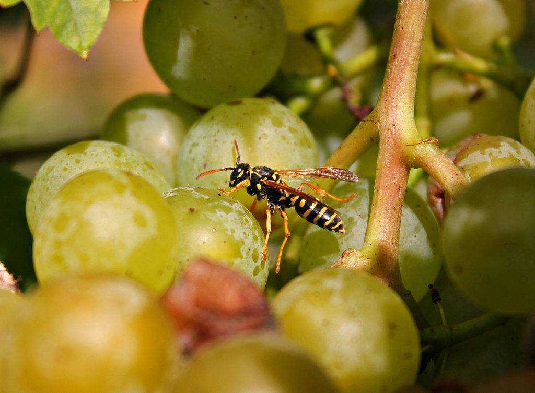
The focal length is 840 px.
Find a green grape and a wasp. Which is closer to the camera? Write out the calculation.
Green grape: pixel (108, 230), depth: about 8.1 cm
Wasp: pixel (287, 194), depth: about 11.0 cm
Depths: 8.1 < 11.0
Answer: green grape
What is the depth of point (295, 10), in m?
0.122
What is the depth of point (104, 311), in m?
0.068
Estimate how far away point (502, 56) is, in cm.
12.7
